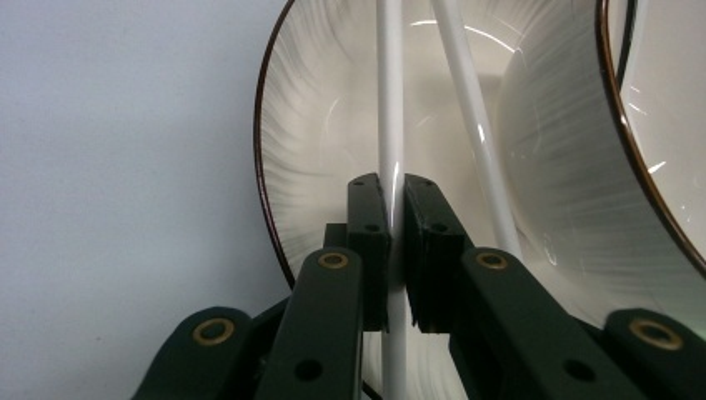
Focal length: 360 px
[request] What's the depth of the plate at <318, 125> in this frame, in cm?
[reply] 12.0 centimeters.
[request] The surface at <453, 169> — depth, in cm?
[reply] 14.1 centimeters.
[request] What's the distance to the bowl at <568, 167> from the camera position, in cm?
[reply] 8.4 centimeters.
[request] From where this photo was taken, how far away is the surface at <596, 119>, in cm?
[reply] 7.6 centimeters.
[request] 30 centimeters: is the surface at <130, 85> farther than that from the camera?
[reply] No.
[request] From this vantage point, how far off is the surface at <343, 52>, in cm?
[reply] 12.7 centimeters.
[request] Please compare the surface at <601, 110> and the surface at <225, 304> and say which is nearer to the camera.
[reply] The surface at <601, 110>.
